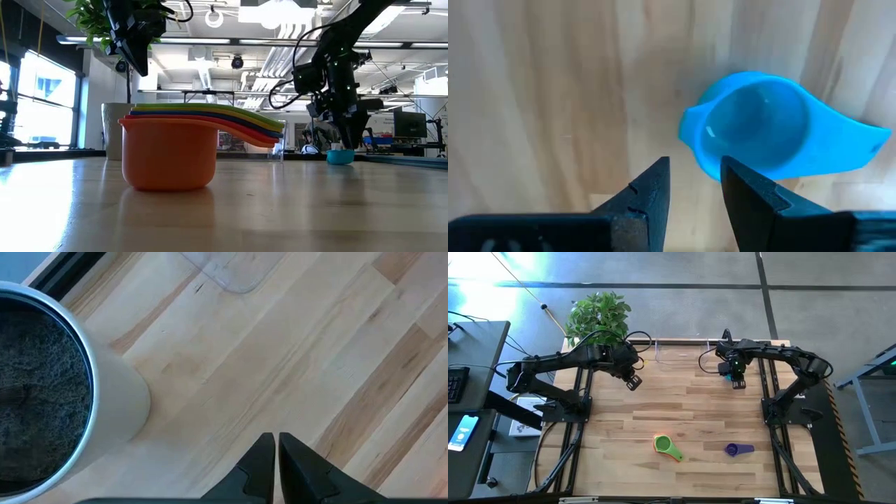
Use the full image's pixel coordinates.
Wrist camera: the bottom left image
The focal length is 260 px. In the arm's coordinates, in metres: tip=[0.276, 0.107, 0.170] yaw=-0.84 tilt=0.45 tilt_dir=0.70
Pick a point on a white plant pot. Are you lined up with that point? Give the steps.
White plant pot: pixel (49, 405)
Going straight down, the gripper lands at: (261, 434)
Gap right in the picture: about -0.144 m
Gap up in the picture: about 0.022 m
Picture right, in the arm's axes = (cos(yaw), sin(yaw)) = (cos(-0.84), sin(-0.84)) = (0.667, -0.745)
Picture up, in the arm's axes = (-sin(yaw), cos(yaw)) = (0.745, 0.667)
Move = gap right * picture right + gap up * picture up = -0.144 * (0.667, -0.745) + 0.022 * (0.745, 0.667) = (-0.080, 0.122) m
New position = tip + move = (0.276, 0.107) + (-0.080, 0.122) = (0.196, 0.229) m
Distance to move = sqrt((-0.080)^2 + 0.122^2) = 0.146 m
Lined up (within 0.02 m)? 0.146 >= 0.02, so no
